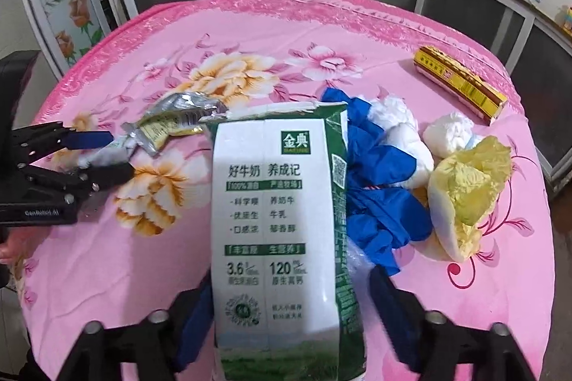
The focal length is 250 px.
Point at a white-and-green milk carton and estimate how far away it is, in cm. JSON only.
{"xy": [281, 239], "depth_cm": 9.8}
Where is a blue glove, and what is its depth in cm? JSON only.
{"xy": [377, 187], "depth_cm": 15.4}
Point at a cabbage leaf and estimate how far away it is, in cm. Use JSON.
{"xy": [465, 191], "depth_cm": 11.6}
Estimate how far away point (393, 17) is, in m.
0.36
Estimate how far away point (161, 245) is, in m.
0.15
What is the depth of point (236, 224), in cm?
10.1
